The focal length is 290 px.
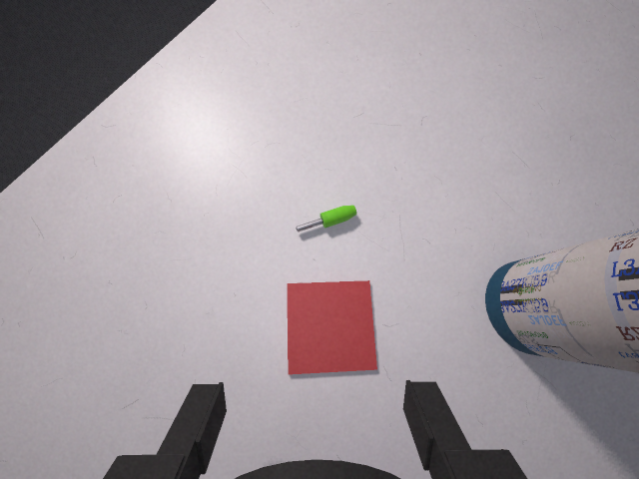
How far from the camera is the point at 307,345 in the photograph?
17.0 cm

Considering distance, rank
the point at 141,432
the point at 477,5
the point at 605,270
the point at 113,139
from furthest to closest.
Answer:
the point at 477,5
the point at 113,139
the point at 141,432
the point at 605,270

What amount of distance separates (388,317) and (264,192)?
116 millimetres

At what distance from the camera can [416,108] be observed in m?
0.221

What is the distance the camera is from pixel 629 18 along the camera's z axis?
10.17 inches

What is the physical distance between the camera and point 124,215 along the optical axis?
0.615 feet

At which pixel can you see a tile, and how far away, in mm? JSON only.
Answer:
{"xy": [329, 327], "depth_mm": 173}

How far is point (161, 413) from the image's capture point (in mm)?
160

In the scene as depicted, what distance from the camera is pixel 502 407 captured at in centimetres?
17.0

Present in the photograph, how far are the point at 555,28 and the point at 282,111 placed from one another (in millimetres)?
251

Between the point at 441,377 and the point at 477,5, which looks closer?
the point at 441,377

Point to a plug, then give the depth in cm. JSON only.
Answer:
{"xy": [330, 218], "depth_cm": 18.4}

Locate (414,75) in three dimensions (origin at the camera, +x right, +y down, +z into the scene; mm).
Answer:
(76, -130, 229)

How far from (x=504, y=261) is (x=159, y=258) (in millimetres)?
225

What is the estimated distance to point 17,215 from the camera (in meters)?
0.184

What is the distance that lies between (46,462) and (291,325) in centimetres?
14.4

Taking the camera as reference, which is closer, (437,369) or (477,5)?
(437,369)

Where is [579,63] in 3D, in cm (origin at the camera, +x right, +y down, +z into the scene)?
(21.8, -14.7, 24.2)

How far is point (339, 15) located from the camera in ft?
0.790
